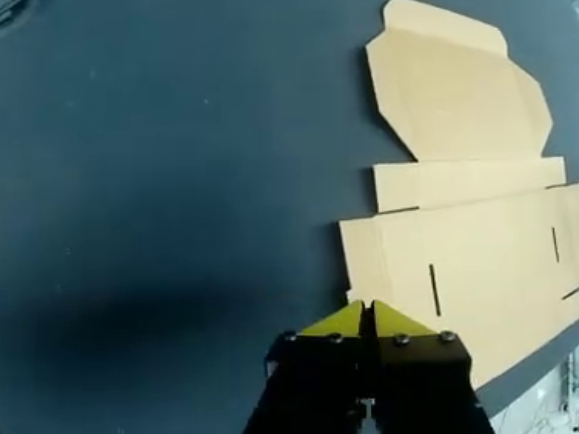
Prompt: Taking depth into account, what's the distance between the flat box seen at 470,194 and the point at 210,387? Don't use digits.
Response: twenty-seven centimetres

Prompt: How far off is the flat box seen at 470,194 from whoever took this picture? Don't use digits.
Response: twenty-six centimetres

Prompt: Depth estimate for the point at 134,5, please. Don't use digits.
Response: twenty-one centimetres

